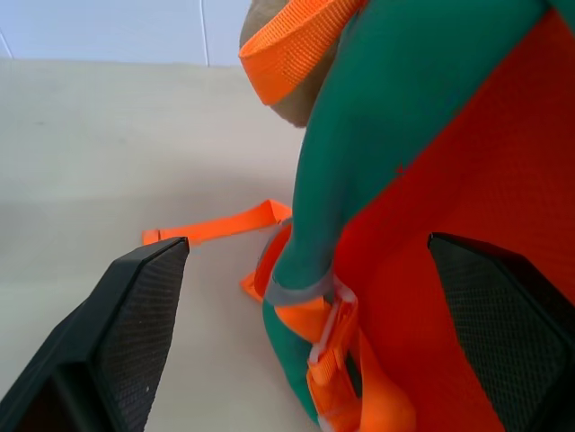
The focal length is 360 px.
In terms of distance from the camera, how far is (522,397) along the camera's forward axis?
0.07 metres

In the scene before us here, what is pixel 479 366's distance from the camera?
0.08 meters

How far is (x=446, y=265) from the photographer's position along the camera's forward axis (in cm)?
9.4

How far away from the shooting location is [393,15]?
8.0 centimetres

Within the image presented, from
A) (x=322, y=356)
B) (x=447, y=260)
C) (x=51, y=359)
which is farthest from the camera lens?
(x=322, y=356)

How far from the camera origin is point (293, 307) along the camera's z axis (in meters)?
0.15

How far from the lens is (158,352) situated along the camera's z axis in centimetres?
8.0

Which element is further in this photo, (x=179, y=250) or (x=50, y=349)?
(x=179, y=250)

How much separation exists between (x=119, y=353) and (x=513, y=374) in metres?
0.07

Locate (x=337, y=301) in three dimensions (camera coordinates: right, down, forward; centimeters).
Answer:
(2.4, 3.7, 15.7)

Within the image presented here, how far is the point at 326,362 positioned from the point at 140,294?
0.358ft

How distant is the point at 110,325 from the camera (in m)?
0.06

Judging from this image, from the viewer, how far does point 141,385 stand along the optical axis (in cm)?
7.0

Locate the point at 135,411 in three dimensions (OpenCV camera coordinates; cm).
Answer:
(-2.8, 3.8, 6.8)

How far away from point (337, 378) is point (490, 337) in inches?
3.80

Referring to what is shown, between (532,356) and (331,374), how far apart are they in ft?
0.35

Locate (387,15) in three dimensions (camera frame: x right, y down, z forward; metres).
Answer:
(0.025, -0.047, 0.082)

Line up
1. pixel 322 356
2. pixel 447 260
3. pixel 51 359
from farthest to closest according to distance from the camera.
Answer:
pixel 322 356
pixel 447 260
pixel 51 359

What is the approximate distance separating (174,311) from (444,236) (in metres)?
0.07

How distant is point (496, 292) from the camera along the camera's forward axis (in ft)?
0.24

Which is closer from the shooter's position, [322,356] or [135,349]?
[135,349]

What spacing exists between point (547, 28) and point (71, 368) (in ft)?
0.34

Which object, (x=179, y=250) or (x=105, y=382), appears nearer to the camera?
(x=105, y=382)
